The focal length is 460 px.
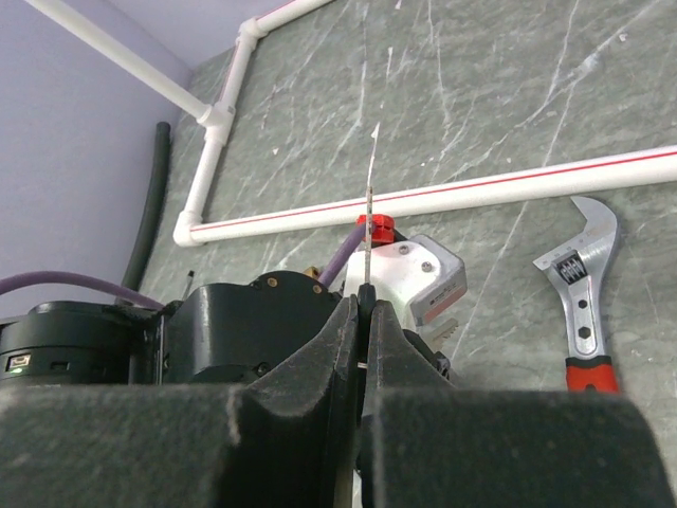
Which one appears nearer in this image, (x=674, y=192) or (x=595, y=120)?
(x=674, y=192)

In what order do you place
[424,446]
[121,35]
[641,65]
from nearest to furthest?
[424,446] < [641,65] < [121,35]

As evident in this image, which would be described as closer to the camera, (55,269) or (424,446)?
(424,446)

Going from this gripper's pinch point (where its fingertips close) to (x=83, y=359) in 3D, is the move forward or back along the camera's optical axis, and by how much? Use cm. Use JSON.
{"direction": "forward", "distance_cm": 5.7}

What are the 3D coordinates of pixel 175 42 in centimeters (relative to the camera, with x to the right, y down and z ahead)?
(-31.2, -40.7, 91.3)

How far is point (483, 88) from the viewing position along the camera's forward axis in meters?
0.450

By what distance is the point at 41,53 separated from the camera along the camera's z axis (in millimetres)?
771

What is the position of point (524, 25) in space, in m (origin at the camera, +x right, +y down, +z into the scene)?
(0.187, -0.230, 0.443)

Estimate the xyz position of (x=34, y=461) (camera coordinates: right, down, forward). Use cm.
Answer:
(-2.0, 1.4, 3.2)

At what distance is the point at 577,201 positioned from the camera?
13.18 inches

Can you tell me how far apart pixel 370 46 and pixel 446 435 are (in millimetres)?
633

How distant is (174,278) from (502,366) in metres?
0.521

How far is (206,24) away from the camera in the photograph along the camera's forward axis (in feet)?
2.777

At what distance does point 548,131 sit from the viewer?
0.387 metres

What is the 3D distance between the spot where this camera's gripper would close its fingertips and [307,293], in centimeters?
5.4

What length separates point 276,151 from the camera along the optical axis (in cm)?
64.9

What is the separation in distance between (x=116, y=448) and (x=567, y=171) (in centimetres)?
36.6

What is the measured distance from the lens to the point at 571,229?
34.4 centimetres

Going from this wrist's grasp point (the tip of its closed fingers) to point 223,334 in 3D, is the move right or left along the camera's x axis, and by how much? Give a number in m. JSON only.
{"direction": "left", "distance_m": 0.050}

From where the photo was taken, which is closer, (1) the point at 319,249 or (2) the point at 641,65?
(2) the point at 641,65

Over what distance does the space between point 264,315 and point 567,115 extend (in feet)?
1.093

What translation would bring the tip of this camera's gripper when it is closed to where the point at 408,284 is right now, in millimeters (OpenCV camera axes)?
(27, -2, 89)

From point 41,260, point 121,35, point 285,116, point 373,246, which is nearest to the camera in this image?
point 373,246

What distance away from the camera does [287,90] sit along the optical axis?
2.261 ft

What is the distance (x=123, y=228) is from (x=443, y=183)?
24.77 inches

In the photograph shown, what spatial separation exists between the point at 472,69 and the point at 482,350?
29.4 centimetres

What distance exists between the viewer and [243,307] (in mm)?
180
